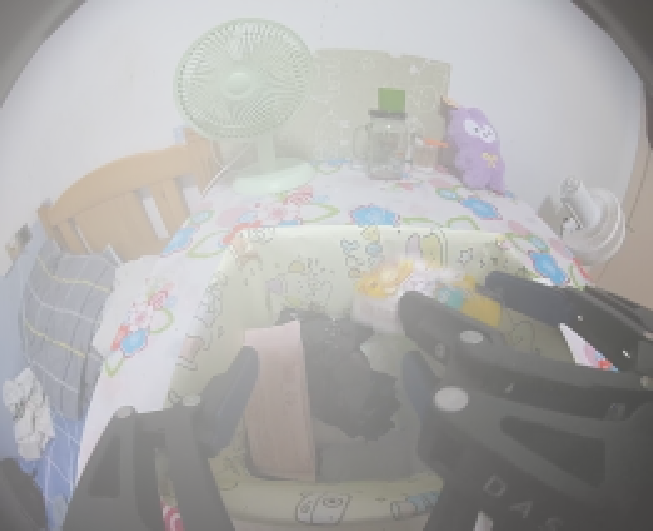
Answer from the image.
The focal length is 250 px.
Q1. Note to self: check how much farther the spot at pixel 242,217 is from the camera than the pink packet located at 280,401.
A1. 25 cm

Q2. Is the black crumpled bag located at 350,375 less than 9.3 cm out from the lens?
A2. no

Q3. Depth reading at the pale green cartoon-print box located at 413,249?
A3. 16 cm

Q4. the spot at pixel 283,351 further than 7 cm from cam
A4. yes

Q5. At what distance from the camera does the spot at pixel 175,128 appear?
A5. 44 cm

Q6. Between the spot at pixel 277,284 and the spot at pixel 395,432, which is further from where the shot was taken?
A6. the spot at pixel 277,284

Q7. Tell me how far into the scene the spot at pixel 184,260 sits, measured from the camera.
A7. 30 cm

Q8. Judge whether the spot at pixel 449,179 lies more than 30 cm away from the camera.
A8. yes

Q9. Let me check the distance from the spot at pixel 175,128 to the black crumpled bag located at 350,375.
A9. 67 cm

